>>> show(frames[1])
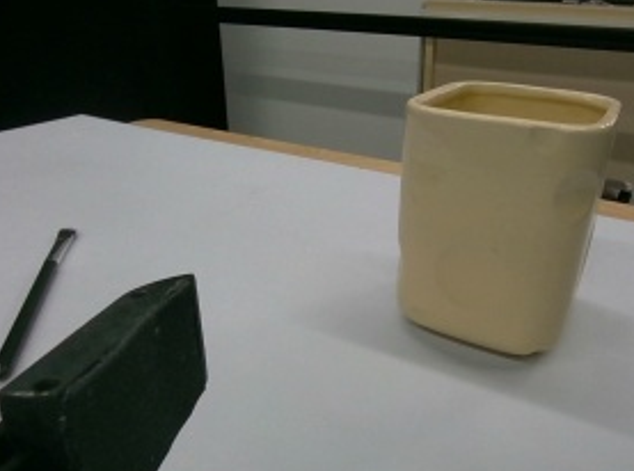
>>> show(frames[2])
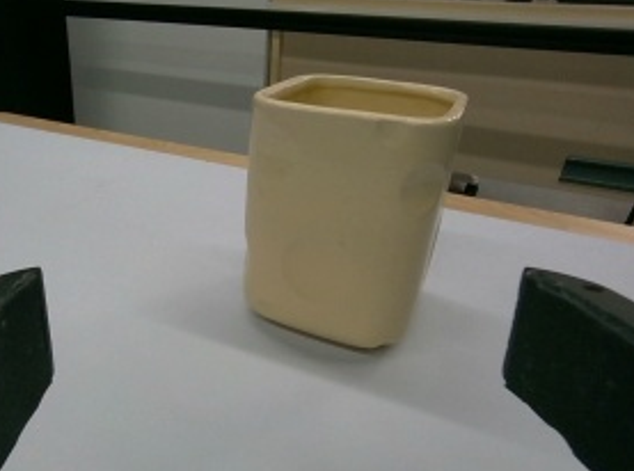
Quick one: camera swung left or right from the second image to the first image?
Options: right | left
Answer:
left
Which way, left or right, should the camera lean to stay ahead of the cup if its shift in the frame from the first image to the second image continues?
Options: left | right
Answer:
left
